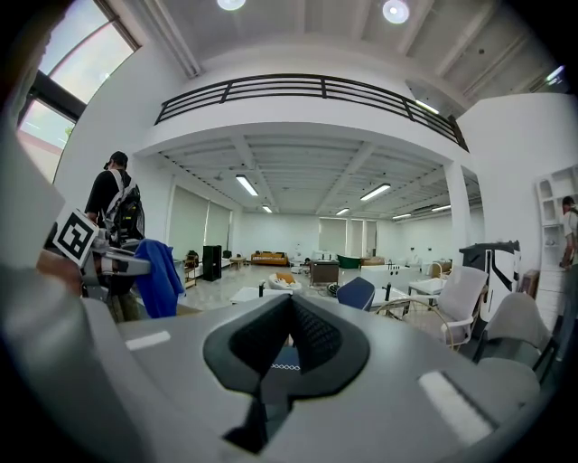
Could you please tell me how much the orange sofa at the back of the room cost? Can't tell from the photo
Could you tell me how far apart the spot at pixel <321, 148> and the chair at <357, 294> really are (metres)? 2.18
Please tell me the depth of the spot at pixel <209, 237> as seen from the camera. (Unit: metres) 4.50
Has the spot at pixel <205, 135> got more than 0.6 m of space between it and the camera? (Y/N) Y
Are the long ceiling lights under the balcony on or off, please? On
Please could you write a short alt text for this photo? Wide-angle view from a gripper's camera of a bright, white-walled room with chairs, tables and a railed upper level.
